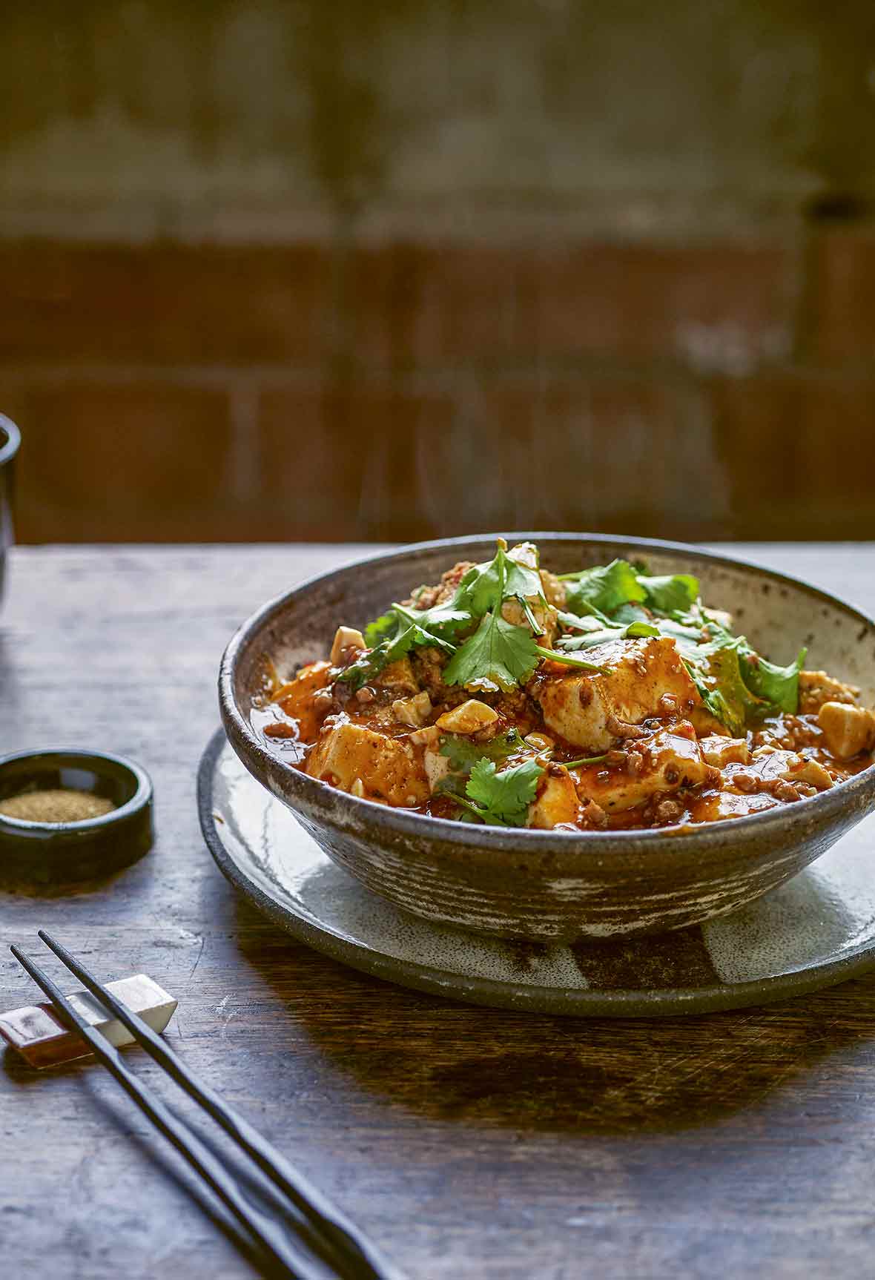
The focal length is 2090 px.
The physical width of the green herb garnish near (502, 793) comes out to 2.1 cm.
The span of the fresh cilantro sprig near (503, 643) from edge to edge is 3.4 cm.
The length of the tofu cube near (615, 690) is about 3.8 cm.
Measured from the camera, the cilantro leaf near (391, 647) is 55.5 cm away.
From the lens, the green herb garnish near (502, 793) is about 50.3 cm away.
